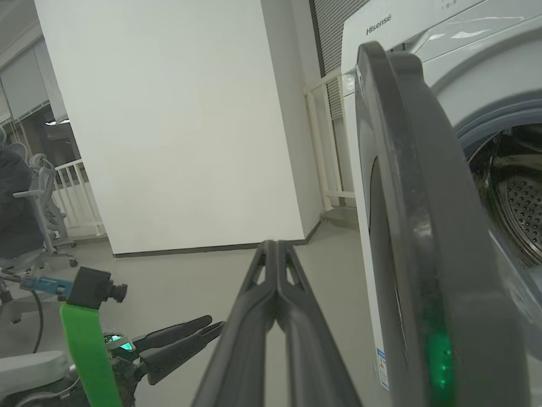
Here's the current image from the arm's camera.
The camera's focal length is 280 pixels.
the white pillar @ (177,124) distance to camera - 1.74 meters
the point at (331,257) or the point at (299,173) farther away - the point at (299,173)
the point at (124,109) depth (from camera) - 1.85 meters
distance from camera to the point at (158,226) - 2.02 meters
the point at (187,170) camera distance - 1.81 meters
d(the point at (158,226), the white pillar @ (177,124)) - 0.76 meters
